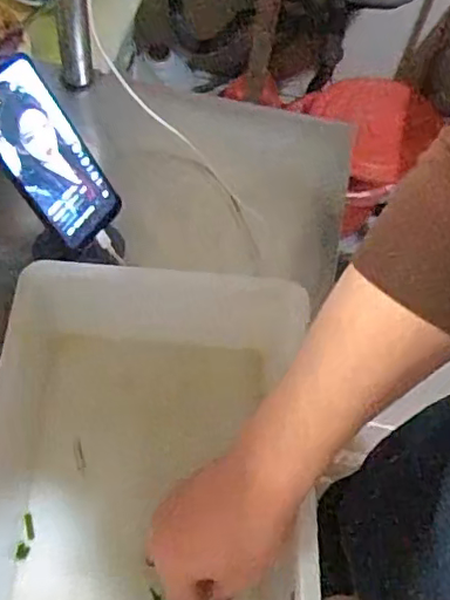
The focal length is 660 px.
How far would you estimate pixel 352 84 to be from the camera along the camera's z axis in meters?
1.580

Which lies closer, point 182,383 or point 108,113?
point 182,383

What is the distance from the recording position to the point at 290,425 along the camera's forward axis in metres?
0.404

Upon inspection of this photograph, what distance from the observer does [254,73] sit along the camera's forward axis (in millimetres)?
1594

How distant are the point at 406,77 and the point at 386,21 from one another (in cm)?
16.4

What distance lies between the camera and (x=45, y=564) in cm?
51.3

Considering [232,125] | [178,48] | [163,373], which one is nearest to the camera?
[163,373]

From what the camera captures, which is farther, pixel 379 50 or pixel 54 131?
pixel 379 50

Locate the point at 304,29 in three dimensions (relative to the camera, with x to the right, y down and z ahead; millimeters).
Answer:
(171, -586, 1417)

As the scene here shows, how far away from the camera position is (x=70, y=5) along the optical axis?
25.89 inches

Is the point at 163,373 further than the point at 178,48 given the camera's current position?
No

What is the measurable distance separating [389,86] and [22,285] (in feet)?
4.149

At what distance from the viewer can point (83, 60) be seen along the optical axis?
735mm

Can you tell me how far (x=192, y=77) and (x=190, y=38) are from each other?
1.180ft

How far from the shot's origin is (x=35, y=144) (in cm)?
54.3

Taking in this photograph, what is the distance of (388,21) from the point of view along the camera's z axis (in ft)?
4.766

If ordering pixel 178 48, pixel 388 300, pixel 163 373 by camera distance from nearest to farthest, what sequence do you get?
pixel 388 300
pixel 163 373
pixel 178 48

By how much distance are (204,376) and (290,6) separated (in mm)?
984

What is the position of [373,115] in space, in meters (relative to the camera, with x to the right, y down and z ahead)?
(0.353, -0.443, 1.581)

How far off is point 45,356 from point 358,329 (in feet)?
0.990

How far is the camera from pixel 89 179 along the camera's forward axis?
0.586 m

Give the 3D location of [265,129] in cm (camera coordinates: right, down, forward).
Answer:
(4.8, -20.5, 78.5)

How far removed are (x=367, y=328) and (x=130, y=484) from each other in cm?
28.9
